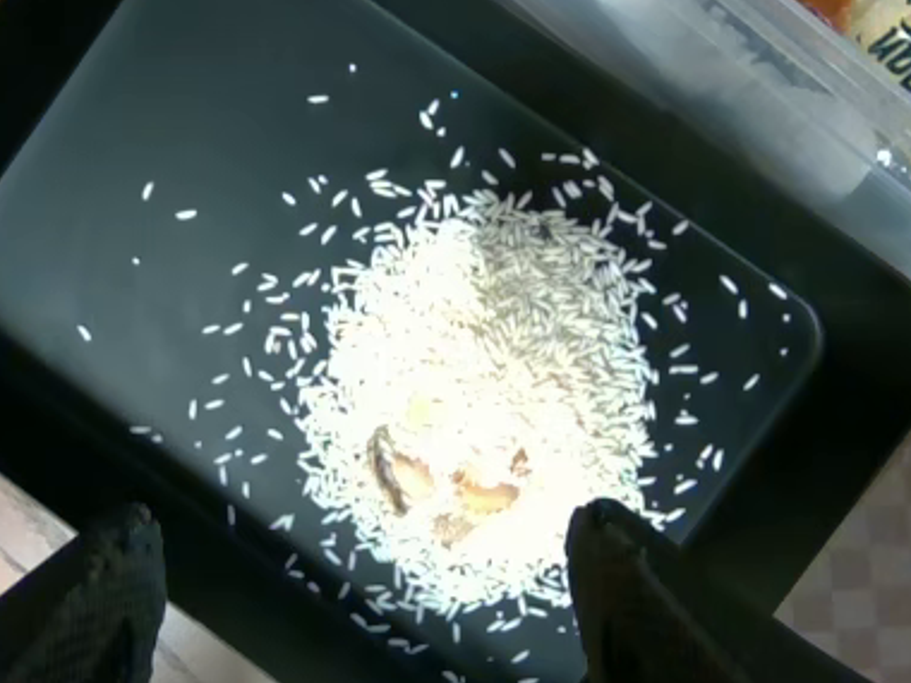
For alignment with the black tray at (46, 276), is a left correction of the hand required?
Yes.
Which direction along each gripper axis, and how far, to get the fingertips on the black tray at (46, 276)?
10.2 centimeters to the left, then 4.3 centimeters down, then 15.8 centimeters forward.
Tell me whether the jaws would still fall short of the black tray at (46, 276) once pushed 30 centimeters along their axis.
No.
